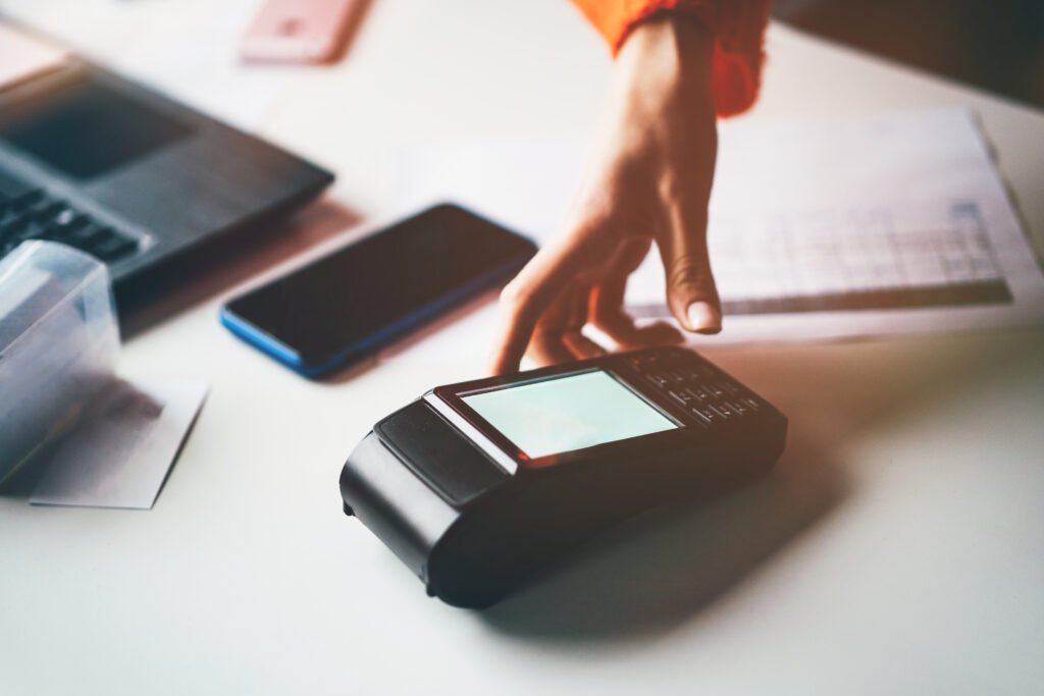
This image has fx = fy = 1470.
Report the depth value at the payment terminal screen located at (x=567, y=414). In cm, please. Roughly is fine.
Answer:
About 54 cm from the camera.
need distance the card payment terminal located at (x=551, y=464) to the white card located at (x=121, y=446)
In cm, please. Roughly is fine.
Answer:
Somewhere around 19 cm.
How far is the payment terminal screen located at (x=567, y=414) away from the smartphone located at (x=375, y=288) (cm)? Roughly is fine.
Answer:
Roughly 15 cm in a straight line.
what depth is the white card at
In cm, please. Roughly is fine.
Answer:
I'd estimate 59 cm.
